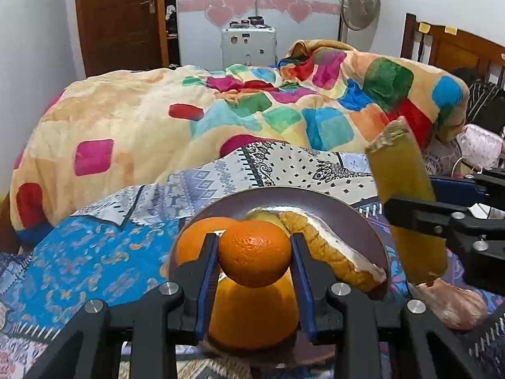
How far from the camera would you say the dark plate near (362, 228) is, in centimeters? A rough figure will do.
23cm
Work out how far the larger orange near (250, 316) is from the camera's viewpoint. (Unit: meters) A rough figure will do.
0.13m
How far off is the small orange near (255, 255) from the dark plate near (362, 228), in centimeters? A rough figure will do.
17cm
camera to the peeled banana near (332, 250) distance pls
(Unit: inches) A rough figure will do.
7in
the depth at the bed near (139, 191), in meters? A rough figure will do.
0.39m
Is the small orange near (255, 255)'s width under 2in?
yes
